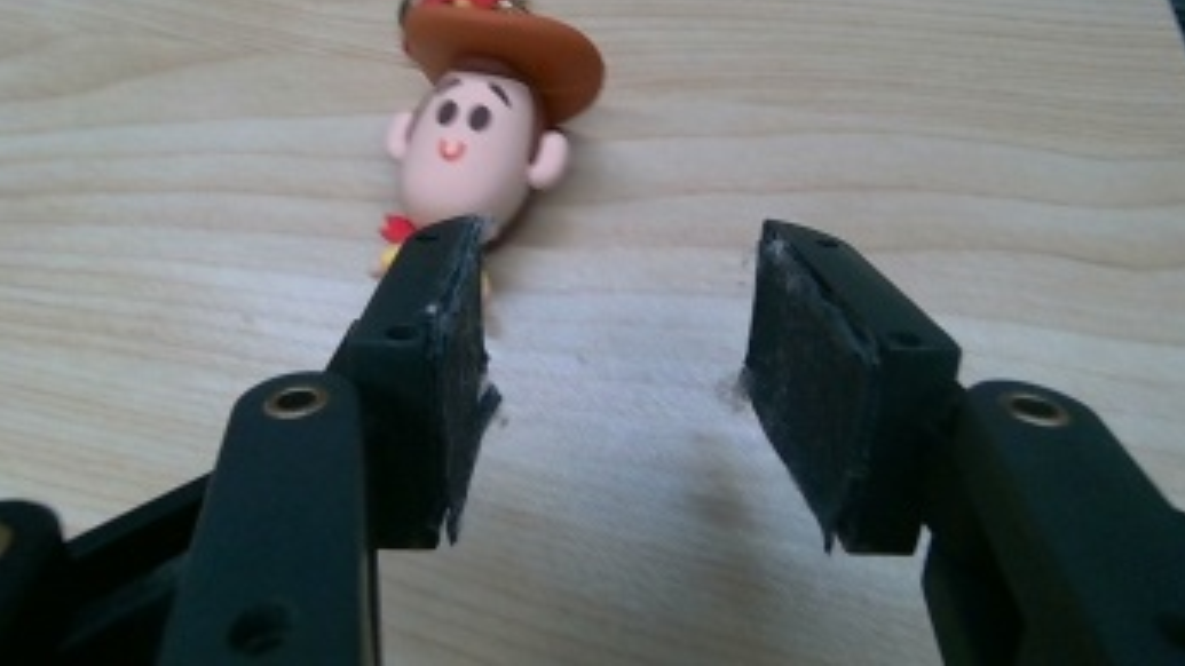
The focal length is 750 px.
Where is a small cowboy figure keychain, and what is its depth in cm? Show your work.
Pixel: (513, 66)
Edges: (410, 52), (599, 61)
Span in pixels = sqrt((599 - 410)**2 + (61 - 52)**2) = 189 px
Physical span ~ 3.9 cm
Distance from the camera = focal length * physical span / span in pixels = 750 * 3.9 / 189 = 15.5 cm
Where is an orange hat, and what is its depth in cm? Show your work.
Pixel: (461, 39)
Edges: (405, 17), (598, 90)
Span in pixels = sqrt((598 - 405)**2 + (90 - 17)**2) = 206 px
Physical span ~ 4.0 cm
Distance from the camera = focal length * physical span / span in pixels = 750 * 4.0 / 206 = 14.6 cm
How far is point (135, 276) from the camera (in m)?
0.15
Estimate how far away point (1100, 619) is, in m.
0.05
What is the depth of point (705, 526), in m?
0.12
